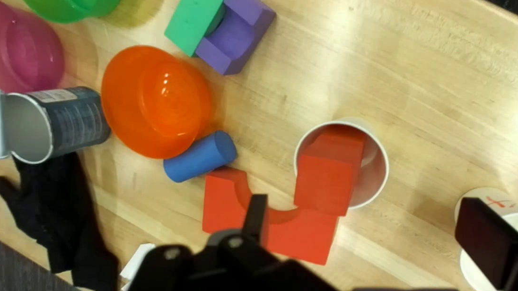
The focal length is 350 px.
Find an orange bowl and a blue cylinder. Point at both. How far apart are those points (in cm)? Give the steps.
Orange bowl: at (155, 101), depth: about 41.1 cm
Blue cylinder: at (198, 158), depth: about 37.7 cm
Gap across the image: about 9.1 cm
Depth gap = 41.1 - 37.7 = 3.4 cm
Straight-line distance = sqrt(gap across the image^2 + depth gap^2) = sqrt(9.1^2 + 3.4^2) = 9.7 cm
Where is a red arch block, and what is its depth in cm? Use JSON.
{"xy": [300, 236], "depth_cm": 38.0}
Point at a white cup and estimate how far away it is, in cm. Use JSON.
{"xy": [375, 189], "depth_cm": 29.5}
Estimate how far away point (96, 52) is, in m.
0.42
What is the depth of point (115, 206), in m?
0.48
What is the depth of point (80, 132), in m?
0.39
